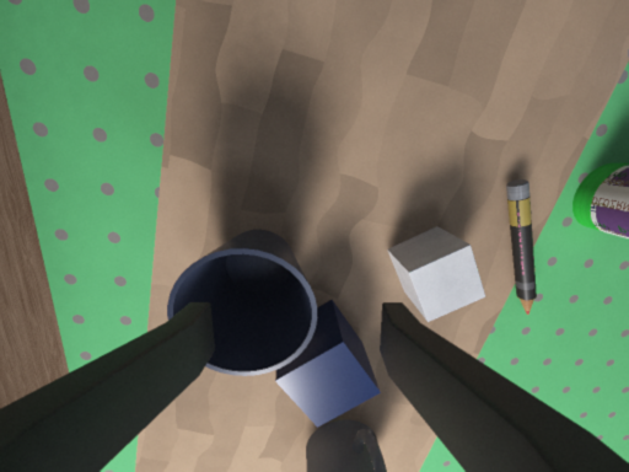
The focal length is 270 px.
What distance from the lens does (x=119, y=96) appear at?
0.181m

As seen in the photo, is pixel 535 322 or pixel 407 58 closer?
pixel 407 58

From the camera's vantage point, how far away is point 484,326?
26.3 cm

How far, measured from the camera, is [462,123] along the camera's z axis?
203 millimetres

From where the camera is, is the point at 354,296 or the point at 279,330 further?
the point at 354,296

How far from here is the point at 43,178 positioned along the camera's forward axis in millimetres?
192

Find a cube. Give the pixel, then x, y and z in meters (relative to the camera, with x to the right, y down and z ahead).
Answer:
[329, 369], at (0.011, 0.094, 0.193)

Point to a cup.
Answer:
(251,302)

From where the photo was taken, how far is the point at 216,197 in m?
0.205

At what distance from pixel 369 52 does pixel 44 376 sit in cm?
168.8

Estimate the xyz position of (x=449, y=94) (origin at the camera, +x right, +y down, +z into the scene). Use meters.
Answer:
(0.096, -0.101, 0.196)

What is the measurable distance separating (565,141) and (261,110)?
0.234 meters

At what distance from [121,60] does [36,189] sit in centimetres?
11.0

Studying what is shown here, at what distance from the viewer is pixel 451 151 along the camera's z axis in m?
0.209

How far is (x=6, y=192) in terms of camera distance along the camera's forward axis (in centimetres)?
92.8

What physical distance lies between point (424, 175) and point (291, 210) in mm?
106

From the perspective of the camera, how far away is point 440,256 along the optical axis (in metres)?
0.188

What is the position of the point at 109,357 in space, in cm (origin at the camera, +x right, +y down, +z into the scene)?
(-6.0, 3.5, 8.0)

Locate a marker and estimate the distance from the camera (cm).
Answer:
(522, 241), 22.2 cm

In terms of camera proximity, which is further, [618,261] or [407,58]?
[618,261]
